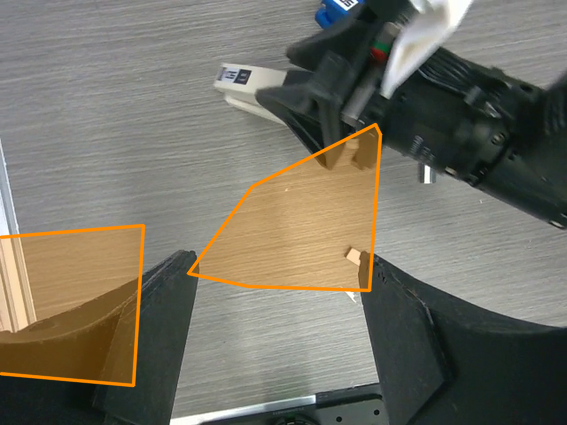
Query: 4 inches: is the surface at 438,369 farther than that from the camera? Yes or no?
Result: No
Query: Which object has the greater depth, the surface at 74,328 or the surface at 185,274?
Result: The surface at 185,274
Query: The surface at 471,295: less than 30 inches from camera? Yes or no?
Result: Yes
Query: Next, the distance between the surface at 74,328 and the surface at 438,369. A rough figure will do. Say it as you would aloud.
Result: Three inches
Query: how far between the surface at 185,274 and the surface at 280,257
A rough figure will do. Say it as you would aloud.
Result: Nine inches
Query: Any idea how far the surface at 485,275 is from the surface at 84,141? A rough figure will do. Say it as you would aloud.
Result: Seventeen inches
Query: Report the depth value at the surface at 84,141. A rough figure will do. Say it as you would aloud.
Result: Thirteen inches
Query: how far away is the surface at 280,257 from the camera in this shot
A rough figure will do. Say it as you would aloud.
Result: Fourteen inches
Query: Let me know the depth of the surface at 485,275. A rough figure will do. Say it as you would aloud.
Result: Fourteen inches
